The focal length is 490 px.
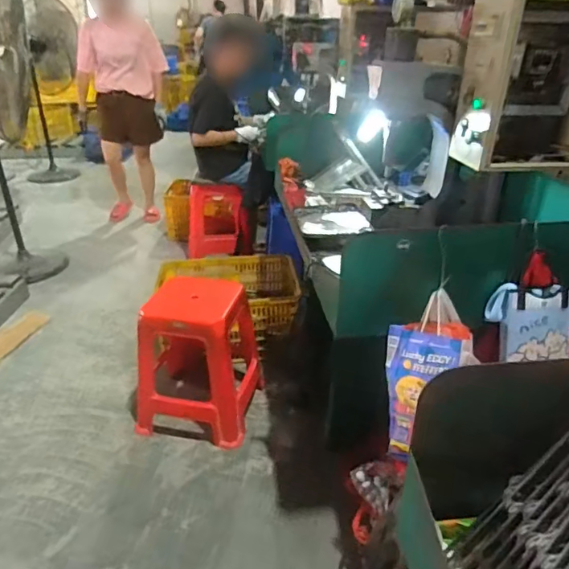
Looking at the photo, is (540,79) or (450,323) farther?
(540,79)

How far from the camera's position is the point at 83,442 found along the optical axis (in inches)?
64.90

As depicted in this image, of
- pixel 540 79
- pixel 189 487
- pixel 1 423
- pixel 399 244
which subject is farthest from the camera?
pixel 1 423

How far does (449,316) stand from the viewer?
3.281 ft

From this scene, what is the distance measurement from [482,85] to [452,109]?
212 millimetres

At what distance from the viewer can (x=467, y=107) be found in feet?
4.26

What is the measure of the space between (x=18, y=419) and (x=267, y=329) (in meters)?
0.96

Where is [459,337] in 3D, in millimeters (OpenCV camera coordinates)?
(336, 101, 942)

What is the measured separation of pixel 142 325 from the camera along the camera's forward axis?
1.58 m

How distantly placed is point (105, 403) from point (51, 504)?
449mm

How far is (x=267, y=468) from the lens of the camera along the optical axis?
153.0 cm

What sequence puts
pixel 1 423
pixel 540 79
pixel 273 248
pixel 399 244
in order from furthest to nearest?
pixel 273 248, pixel 1 423, pixel 540 79, pixel 399 244

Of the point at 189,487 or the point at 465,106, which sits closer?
the point at 465,106

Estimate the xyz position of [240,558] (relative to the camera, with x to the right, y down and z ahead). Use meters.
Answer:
(-0.111, 0.698, 1.248)

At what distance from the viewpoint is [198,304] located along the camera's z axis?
1.60m

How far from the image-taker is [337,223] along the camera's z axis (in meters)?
1.49

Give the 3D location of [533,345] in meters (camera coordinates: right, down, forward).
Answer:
(0.500, 0.124, 0.986)

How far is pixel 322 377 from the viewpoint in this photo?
156.3 centimetres

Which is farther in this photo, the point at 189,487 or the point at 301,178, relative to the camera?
the point at 301,178

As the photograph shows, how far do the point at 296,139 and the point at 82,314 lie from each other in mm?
1295

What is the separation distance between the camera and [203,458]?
62.95 inches

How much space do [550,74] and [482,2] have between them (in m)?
0.33

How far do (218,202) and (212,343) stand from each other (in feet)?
4.76
